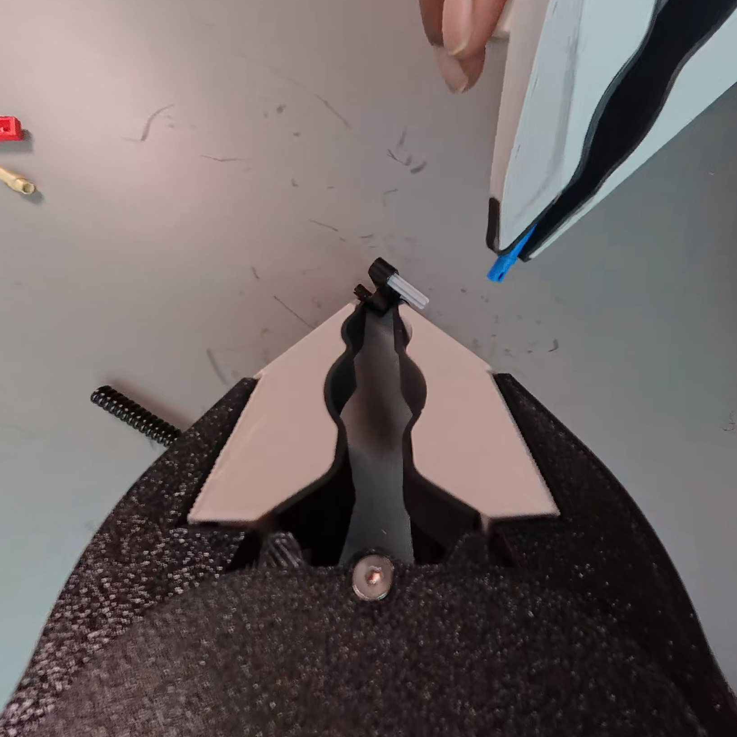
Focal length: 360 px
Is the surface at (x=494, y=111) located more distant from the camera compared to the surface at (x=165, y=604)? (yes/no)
Yes.
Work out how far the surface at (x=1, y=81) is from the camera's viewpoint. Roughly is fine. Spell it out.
Fourteen centimetres.
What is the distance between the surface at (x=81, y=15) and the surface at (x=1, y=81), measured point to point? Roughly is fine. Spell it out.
Four centimetres.
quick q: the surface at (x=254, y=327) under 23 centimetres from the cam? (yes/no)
Yes.
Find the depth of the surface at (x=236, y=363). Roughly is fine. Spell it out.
Fifteen centimetres.
